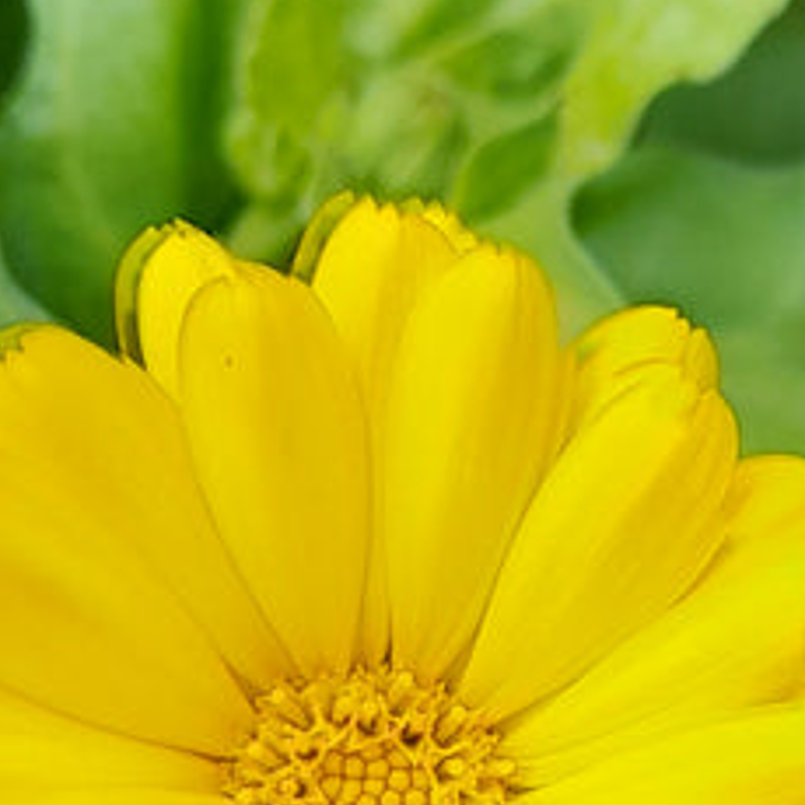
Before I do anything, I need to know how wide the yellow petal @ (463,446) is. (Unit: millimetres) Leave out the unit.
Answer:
9
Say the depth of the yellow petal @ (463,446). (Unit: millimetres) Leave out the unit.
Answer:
216
